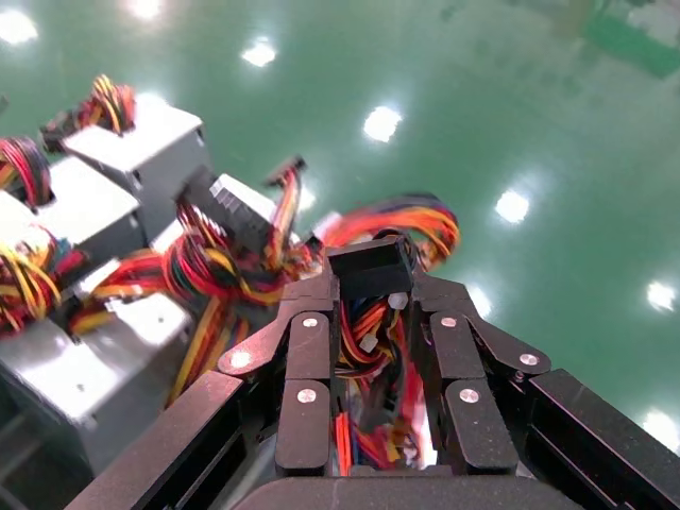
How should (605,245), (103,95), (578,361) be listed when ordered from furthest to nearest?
1. (605,245)
2. (578,361)
3. (103,95)

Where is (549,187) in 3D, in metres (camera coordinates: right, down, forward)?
(0.952, -0.306, 2.100)

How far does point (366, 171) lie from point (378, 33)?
48.63 inches

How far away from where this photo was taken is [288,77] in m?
2.191

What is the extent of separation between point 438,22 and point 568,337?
2.255 metres

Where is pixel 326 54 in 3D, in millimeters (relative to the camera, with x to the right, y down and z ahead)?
(-69, -1037, 2404)

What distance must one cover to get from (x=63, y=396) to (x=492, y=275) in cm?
159.9

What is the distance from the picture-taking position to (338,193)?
1786 mm

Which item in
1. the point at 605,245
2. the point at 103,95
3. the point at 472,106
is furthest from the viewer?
the point at 472,106

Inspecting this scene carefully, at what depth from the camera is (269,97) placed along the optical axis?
6.753 ft

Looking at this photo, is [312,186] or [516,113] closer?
[312,186]

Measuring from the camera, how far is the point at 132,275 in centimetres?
23.7

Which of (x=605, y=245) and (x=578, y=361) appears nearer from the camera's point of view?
(x=578, y=361)

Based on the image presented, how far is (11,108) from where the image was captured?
1643 millimetres

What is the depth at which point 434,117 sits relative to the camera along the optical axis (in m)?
2.243

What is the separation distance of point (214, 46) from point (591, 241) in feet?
6.277

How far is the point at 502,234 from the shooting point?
5.949 feet

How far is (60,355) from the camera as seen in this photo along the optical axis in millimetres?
233

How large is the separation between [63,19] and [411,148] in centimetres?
163.3

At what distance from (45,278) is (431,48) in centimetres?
286.0

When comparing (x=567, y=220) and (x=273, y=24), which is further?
(x=273, y=24)

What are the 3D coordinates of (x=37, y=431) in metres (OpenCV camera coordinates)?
(-0.188, 0.110, 0.284)

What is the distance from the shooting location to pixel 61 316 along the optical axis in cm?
24.3
